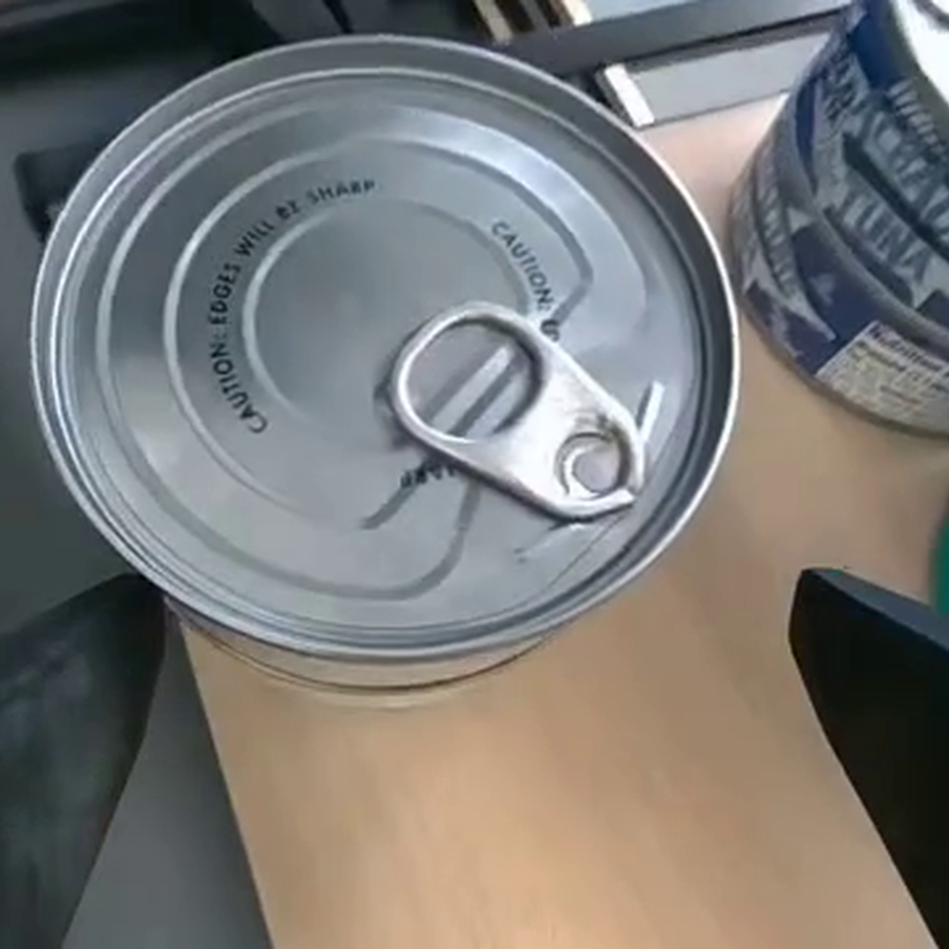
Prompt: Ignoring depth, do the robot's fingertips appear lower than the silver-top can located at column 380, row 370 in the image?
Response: Yes

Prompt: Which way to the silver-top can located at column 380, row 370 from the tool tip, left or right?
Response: Left

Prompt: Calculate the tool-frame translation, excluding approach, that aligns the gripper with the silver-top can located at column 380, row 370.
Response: Left 0.6 inches / up 1.2 inches

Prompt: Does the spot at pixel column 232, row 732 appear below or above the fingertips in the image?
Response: Below

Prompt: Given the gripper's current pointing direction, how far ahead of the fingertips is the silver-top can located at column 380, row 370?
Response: 0.2 inches

